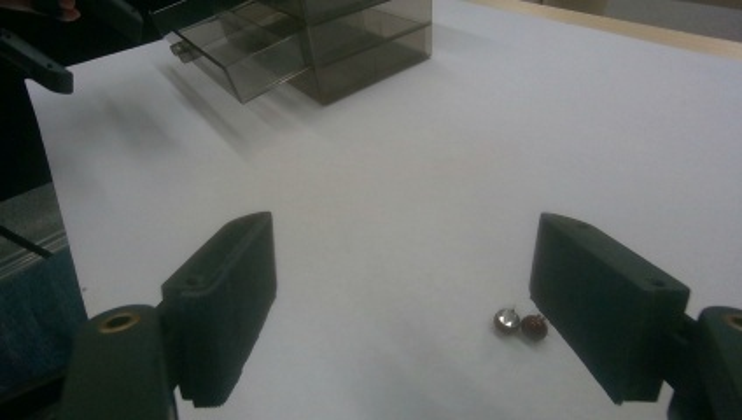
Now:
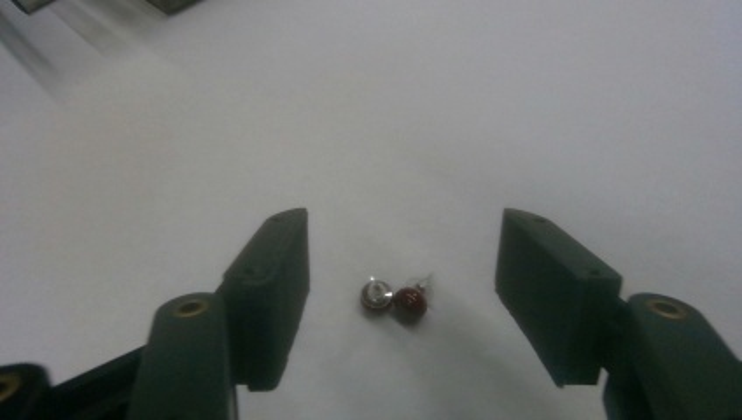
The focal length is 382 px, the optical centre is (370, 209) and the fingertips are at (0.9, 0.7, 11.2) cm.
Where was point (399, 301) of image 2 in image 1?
[525, 325]
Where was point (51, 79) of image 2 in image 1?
[241, 146]
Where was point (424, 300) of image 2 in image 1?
[546, 324]
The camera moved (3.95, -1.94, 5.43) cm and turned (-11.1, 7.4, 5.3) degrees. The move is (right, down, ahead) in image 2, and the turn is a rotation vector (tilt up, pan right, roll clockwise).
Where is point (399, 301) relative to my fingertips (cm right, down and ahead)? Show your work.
Same point in image 1: (525, 325)
Lens distortion: small
With the camera's turn undone = (525, 325) rotated by (11.1, -7.4, -5.3) degrees = (472, 233)
Parallax in x = 472 - 399 = 73 px
Pixels from centre = 472 - 370 = 102 px
Depth = (focal length × move right - pixels from centre × move ahead) / parallax = (382 × 3.95 - 102 × 5.43) / 73 = (1508.9 - 553.86) / 73 = 955.04 / 73 = 13.1 cm
Right of the camera = (x - centre x) × depth / focal length = (399 - 370) × 13.1 / 382 = 1.0 cm
Down from the camera = (y - centre y) × depth / focal length = (301 - 209) × 13.1 / 382 = 3.2 cm
Offset = (right, down, depth) - fingertips = (1.0, 3.2, 13.1) - (0.9, 0.7, 11.2) = (0.1, 2.5, 1.9) cm
Would closing now pinch that exact spot? no
